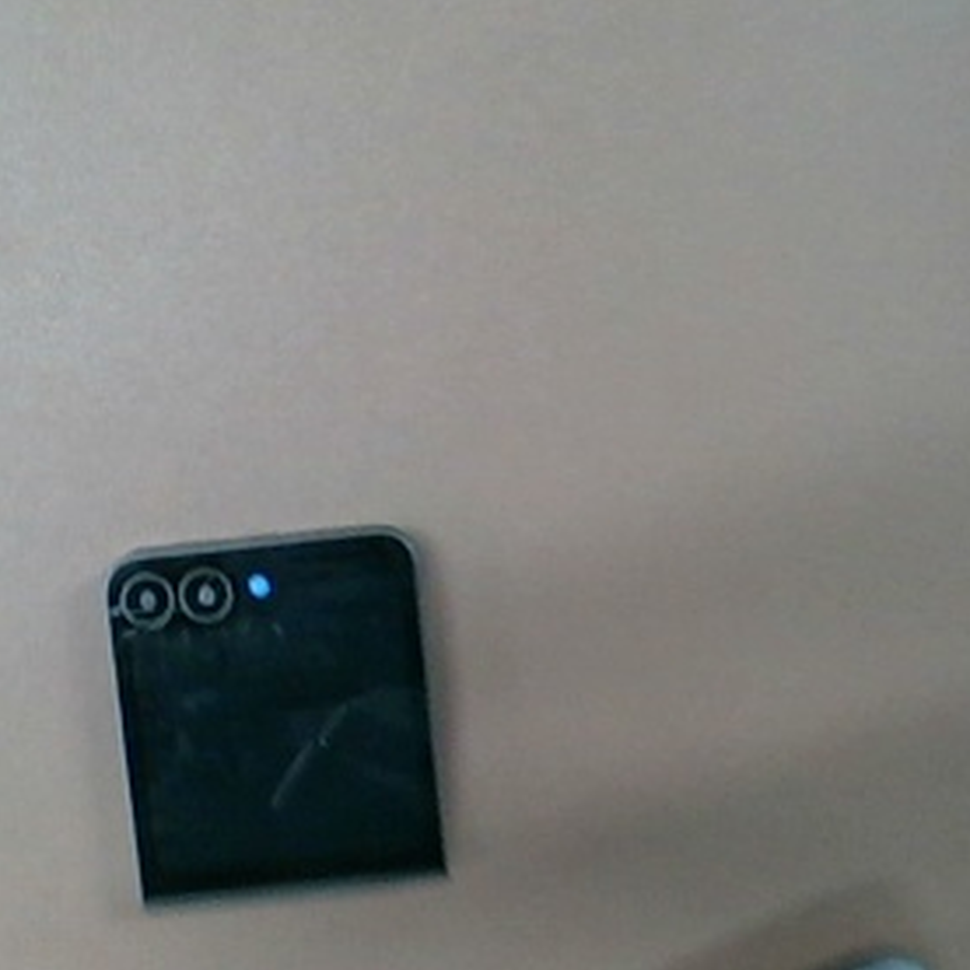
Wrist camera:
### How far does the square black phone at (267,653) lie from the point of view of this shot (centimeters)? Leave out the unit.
32.0

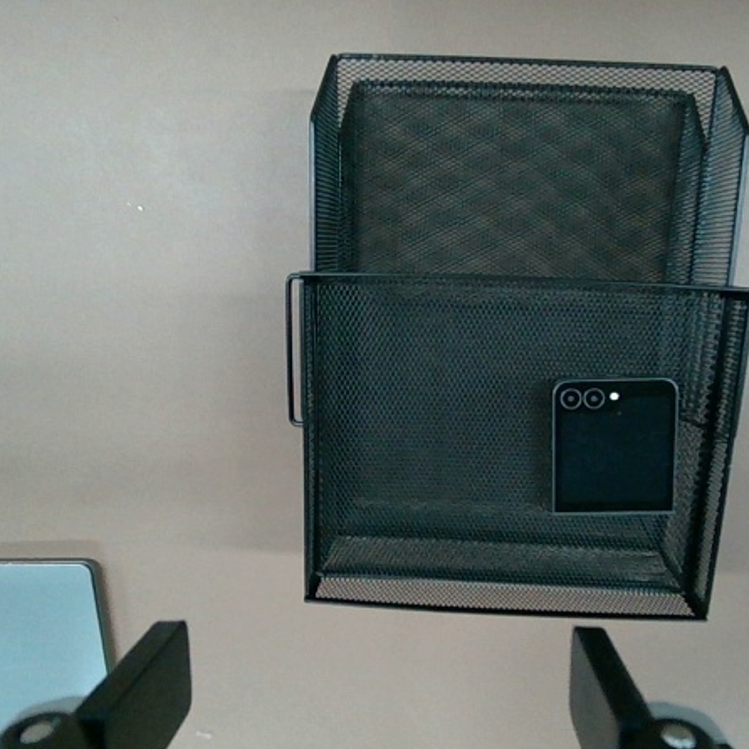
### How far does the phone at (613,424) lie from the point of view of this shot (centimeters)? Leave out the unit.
37.6

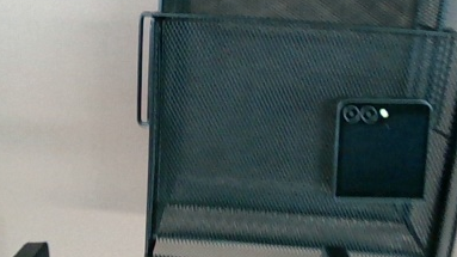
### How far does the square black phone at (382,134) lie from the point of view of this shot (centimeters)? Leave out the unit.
35.5

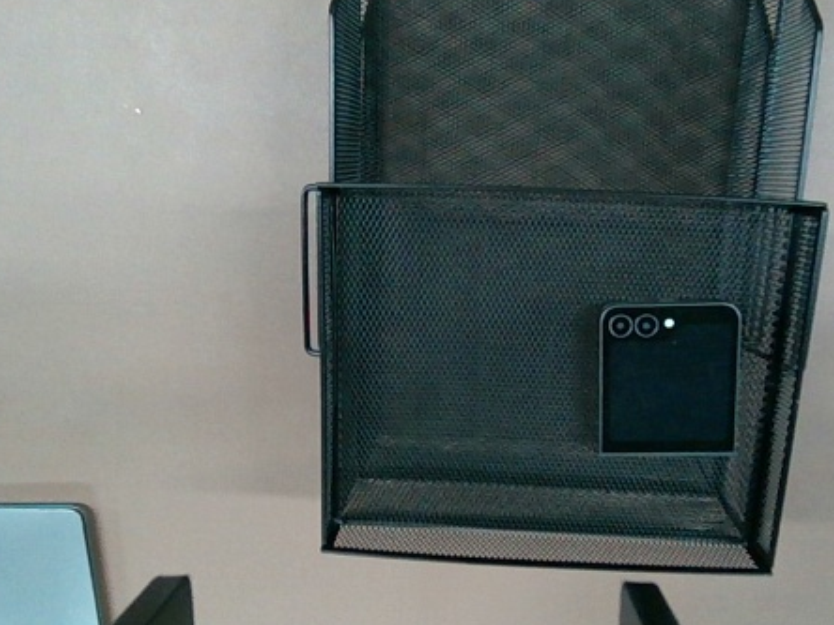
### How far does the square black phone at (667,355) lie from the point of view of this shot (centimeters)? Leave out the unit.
37.6

